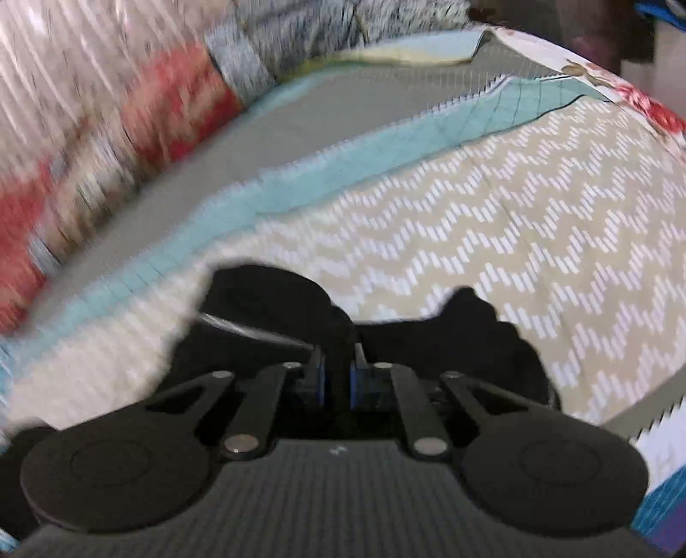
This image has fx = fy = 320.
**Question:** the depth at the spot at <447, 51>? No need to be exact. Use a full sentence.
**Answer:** The depth of the spot at <447, 51> is 15 inches.

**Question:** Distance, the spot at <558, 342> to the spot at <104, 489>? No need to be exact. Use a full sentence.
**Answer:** In the real scene, the spot at <558, 342> and the spot at <104, 489> are separated by 8 inches, point to point.

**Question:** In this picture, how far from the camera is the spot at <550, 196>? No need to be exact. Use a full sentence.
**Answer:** The spot at <550, 196> sits 8 inches from the camera.

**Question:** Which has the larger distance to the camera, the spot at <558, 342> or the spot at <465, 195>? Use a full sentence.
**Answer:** Comparing the spot at <465, 195> and the spot at <558, 342>, the more distant object is the spot at <465, 195>.

